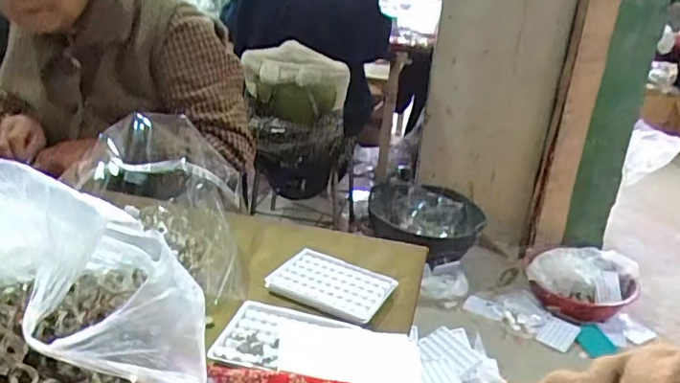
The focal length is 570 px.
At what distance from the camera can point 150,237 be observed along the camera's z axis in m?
0.486

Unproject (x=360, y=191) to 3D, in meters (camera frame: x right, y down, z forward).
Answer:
(0.091, 0.002, 2.530)

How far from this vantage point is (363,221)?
2.315 m

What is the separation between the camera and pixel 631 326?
69.38 inches

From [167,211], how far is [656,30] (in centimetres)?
134.8

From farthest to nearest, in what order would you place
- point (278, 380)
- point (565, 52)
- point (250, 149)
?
point (565, 52)
point (250, 149)
point (278, 380)

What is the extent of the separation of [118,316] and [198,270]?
0.229 m

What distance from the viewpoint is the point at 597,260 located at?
1811mm

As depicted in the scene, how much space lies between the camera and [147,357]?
446 millimetres

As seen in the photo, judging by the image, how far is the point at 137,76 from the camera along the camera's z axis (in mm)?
952

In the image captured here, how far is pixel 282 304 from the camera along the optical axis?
63.3 centimetres

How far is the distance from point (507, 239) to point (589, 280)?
1.858 feet

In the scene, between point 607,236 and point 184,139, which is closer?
point 184,139

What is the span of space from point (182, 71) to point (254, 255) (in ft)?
1.311

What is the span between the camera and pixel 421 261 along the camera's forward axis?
2.366 feet

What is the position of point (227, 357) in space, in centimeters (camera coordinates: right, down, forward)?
(-10.5, 15.5, 53.5)

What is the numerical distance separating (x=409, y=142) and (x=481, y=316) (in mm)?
1021

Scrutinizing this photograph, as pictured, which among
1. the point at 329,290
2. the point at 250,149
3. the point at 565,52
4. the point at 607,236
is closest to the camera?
the point at 329,290

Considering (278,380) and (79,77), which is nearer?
(278,380)

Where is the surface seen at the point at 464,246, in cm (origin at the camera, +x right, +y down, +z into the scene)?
(41.5, 18.3, 190.9)

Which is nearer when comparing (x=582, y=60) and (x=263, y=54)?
(x=582, y=60)

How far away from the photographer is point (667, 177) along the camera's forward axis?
2.559 meters

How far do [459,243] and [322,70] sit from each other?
0.733m
